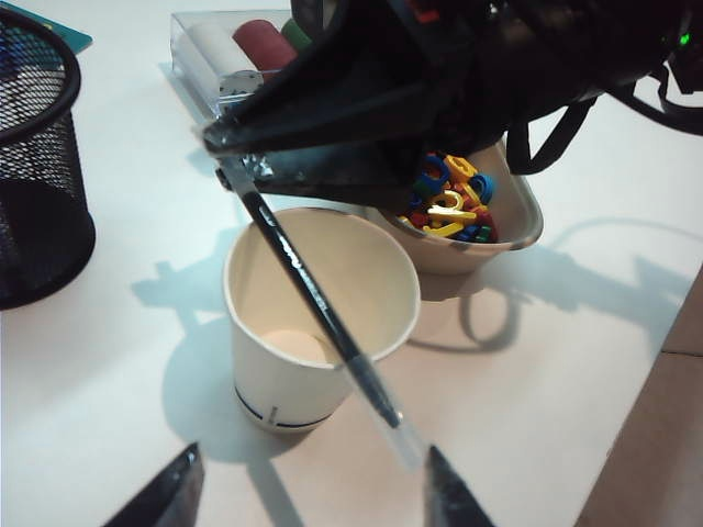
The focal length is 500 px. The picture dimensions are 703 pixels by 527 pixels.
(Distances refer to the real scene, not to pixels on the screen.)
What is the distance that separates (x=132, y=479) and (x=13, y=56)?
0.18 metres

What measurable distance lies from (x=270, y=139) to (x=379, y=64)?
48mm

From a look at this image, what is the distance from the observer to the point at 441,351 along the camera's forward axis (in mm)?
282

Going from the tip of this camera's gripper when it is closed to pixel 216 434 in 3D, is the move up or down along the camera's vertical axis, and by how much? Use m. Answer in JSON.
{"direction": "down", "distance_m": 0.037}

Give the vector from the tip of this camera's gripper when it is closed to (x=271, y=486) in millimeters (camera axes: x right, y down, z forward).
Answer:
(-29, 57, 119)

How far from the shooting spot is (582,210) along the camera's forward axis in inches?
16.17

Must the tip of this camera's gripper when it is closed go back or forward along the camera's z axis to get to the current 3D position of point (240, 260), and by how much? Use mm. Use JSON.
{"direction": "forward", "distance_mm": 91}

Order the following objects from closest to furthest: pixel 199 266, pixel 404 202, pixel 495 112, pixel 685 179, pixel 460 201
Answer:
pixel 495 112 → pixel 404 202 → pixel 199 266 → pixel 460 201 → pixel 685 179

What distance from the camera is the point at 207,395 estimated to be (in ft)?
0.76

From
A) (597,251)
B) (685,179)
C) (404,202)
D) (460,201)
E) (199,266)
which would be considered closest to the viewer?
(404,202)

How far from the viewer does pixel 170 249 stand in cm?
27.4

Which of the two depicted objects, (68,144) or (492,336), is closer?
(68,144)

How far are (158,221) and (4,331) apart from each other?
3.64 inches

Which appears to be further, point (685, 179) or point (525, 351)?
point (685, 179)

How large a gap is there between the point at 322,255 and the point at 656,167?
42.1 cm

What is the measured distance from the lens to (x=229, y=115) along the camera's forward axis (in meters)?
0.18

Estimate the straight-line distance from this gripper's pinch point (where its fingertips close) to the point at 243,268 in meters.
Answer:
0.11

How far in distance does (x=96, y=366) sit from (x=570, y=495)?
0.23 metres

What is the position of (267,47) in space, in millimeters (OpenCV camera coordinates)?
(-67, -155, 358)

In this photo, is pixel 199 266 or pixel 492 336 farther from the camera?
pixel 492 336

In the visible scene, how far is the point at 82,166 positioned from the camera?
0.29 meters

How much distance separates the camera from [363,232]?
0.21 metres

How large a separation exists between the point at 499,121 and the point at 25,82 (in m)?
0.21

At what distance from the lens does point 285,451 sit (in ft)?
0.73

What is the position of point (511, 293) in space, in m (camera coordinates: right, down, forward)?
(0.099, 0.019, 0.328)

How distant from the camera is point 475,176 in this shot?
34.2cm

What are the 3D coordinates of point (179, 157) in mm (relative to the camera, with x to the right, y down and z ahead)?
(-116, -69, 319)
